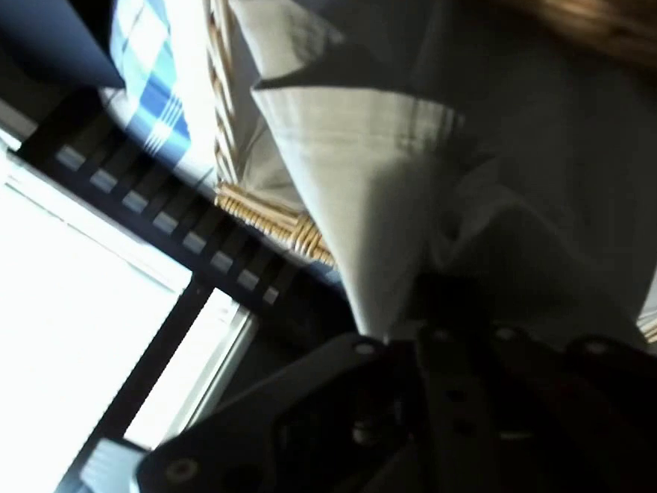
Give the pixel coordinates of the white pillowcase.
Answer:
(446,156)

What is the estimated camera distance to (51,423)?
1.351 metres

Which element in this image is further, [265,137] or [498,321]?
[265,137]

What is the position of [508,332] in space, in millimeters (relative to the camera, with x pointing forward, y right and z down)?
(127, 42, 20)

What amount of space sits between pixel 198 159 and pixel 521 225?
1.441 m

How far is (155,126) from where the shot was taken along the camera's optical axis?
4.608 ft

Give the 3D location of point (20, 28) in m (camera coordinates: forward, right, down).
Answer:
(1.366, -0.756, -0.535)

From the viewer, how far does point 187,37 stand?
3.228ft

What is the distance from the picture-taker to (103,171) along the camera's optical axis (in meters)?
1.545

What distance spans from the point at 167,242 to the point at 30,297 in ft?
1.220

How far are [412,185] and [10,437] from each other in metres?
1.461

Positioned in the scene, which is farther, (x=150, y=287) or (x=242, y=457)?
(x=150, y=287)

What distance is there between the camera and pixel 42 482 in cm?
130.9

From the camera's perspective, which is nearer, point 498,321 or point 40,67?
point 498,321

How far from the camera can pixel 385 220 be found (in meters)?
0.162

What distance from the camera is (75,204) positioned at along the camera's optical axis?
1.503 meters

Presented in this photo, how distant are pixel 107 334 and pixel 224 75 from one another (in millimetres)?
1284

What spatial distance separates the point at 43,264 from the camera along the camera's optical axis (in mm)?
1456
